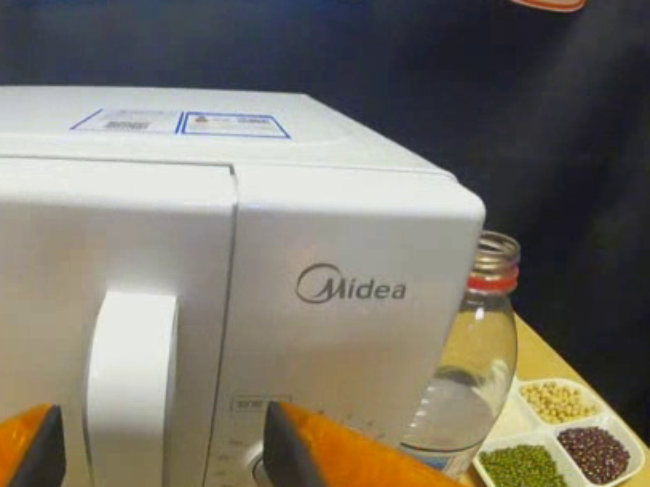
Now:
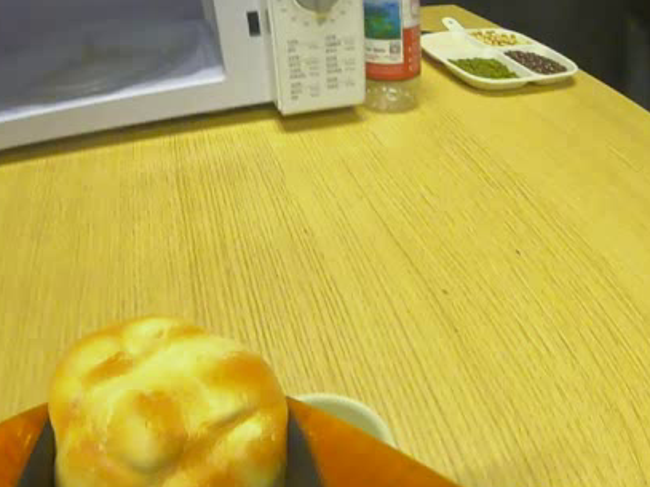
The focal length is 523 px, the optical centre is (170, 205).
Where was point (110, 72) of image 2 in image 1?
out of view
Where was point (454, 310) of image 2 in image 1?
out of view
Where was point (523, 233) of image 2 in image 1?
out of view
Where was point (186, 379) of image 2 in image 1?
out of view
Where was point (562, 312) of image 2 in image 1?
out of view
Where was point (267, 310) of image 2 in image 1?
out of view
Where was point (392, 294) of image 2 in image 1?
out of view
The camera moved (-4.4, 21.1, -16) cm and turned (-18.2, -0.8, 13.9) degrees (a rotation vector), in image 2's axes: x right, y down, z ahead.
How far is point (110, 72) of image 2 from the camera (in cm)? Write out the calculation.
In image 1: out of view, so can't triangulate
Estimated depth ≈ 42.2 cm
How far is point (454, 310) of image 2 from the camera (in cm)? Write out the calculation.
In image 1: out of view, so can't triangulate
Estimated depth ≈ 23.1 cm
